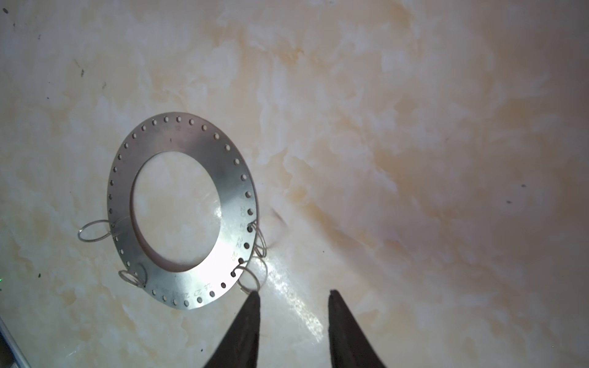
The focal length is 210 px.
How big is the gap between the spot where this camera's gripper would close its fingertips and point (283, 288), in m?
0.053

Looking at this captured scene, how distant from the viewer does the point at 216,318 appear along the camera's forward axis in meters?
0.161

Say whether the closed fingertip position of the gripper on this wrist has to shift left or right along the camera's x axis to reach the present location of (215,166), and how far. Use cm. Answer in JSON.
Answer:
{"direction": "left", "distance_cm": 5.5}

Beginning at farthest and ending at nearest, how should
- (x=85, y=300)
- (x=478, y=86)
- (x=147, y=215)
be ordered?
(x=85, y=300), (x=147, y=215), (x=478, y=86)

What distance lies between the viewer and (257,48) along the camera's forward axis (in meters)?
0.134

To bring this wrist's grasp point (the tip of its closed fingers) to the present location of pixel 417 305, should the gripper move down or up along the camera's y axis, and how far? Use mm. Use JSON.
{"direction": "down", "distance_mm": 18}

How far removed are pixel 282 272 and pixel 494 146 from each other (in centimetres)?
14.0

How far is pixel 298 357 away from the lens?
0.146 metres

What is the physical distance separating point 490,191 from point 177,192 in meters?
0.201

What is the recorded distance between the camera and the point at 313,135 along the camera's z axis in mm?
130

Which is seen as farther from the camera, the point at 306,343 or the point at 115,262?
the point at 115,262

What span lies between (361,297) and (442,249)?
5.4 centimetres

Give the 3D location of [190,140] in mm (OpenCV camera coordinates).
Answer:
(-75, -31, 152)

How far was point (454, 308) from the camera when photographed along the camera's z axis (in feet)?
0.389

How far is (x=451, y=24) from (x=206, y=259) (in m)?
0.205

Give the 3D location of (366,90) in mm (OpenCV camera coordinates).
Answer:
(43, -51, 120)

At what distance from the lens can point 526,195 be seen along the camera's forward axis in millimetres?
106

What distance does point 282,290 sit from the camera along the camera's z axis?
145mm

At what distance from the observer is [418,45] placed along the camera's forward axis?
112 millimetres

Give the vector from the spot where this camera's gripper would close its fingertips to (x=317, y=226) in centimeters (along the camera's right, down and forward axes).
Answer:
(1.7, -2.5, 4.0)

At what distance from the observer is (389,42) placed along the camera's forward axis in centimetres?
11.5

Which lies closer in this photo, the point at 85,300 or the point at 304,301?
the point at 304,301

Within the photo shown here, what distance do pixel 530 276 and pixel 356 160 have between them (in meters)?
0.106

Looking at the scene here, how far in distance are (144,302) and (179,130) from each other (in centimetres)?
14.3

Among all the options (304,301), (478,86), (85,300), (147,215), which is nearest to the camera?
(478,86)

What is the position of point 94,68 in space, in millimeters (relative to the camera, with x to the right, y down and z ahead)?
(-164, -90, 170)

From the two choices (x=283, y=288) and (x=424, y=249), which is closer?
(x=424, y=249)
